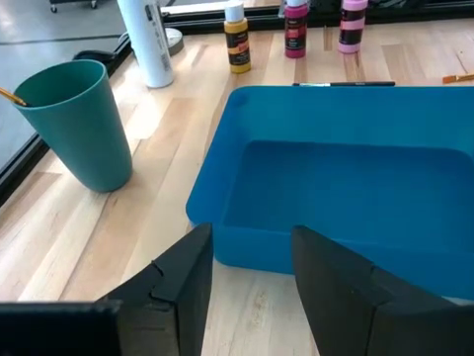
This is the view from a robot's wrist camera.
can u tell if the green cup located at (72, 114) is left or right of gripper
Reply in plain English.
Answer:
The answer is left.
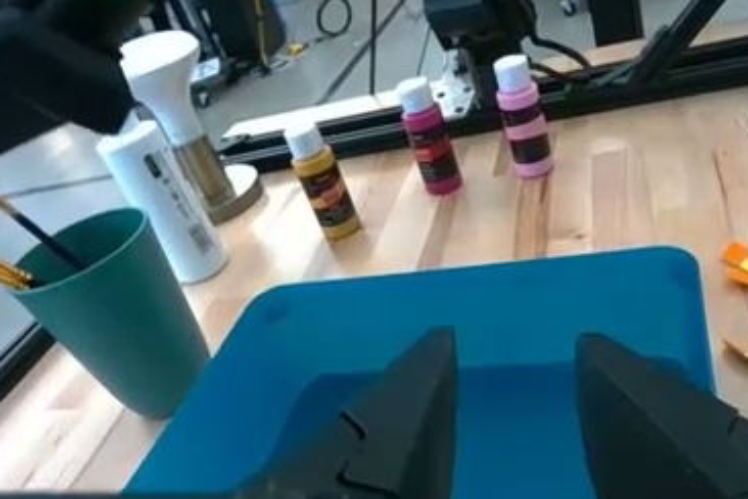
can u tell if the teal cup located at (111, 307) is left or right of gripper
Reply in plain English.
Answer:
The answer is left.
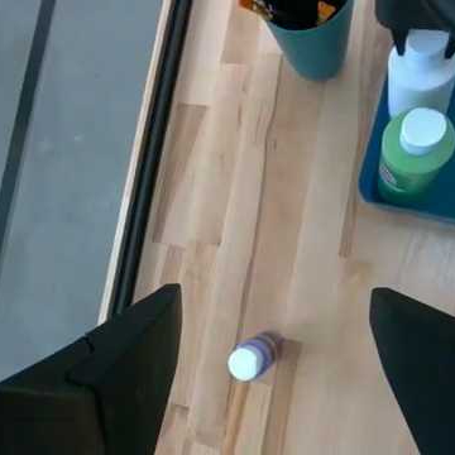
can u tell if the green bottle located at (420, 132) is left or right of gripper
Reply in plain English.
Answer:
The answer is right.
